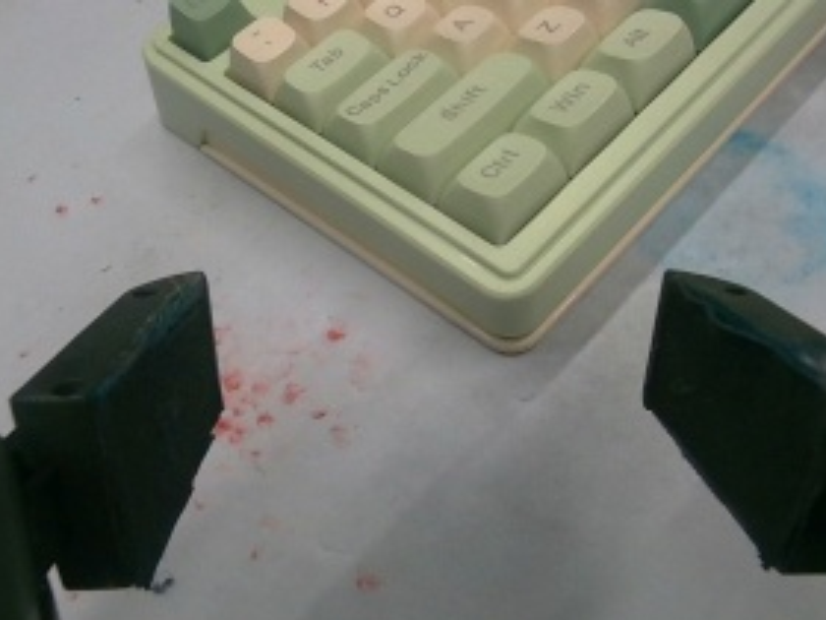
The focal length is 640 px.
The Ctrl key located at (508, 184) is roughly 0.022 m across.
Measured in 3D, the distance from the keyboard located at (476, 137) to the Ctrl key located at (508, 184) is 0.017 m.
